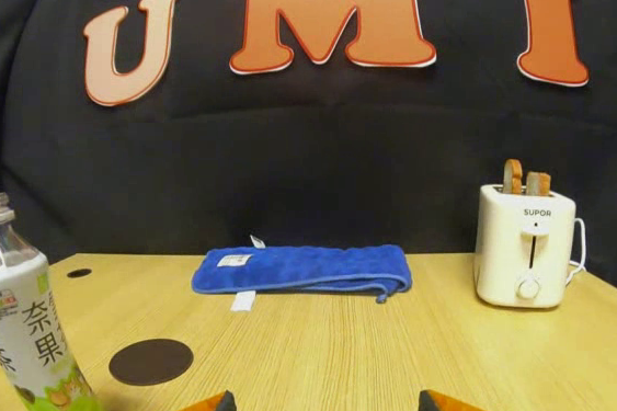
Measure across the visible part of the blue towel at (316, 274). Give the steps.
Actual span ≈ 35.5 cm
Opposite edges: (193, 276), (410, 273)
Span in the image = √((410 − 193)² + (276 − 273)²) = 217 px
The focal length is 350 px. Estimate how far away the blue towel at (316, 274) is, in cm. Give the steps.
Depth = focal length × actual span / span in the image = 350 × 35.5 / 217 = 57.3 cm
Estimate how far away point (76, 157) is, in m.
0.67
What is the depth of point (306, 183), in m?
0.67
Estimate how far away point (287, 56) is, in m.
0.57
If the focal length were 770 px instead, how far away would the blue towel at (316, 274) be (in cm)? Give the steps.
Depth = focal length × actual span / span in the image = 770 × 35.5 / 217 = 126.0 cm
